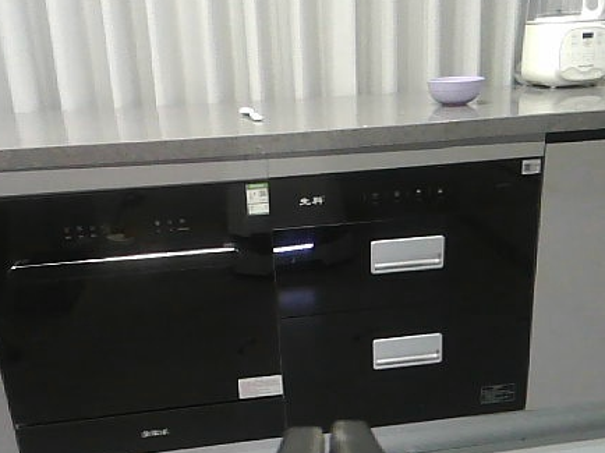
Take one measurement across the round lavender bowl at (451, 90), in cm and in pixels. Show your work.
True size ≈ 11.2 cm
Edge pixels: (431, 92), (482, 89)
Size in pixels = √((482 - 431)² + (92 - 89)²) = 51 px
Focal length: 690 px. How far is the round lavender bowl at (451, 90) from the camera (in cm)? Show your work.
Distance = focal length · true size / size in pixels = 690 · 11.2 / 51 = 151.5 cm
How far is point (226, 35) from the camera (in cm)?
189.0
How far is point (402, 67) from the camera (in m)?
1.97
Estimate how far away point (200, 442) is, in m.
1.59
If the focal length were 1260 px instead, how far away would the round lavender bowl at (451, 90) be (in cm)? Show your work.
Distance = focal length · true size / size in pixels = 1260 · 11.2 / 51 = 276.7 cm
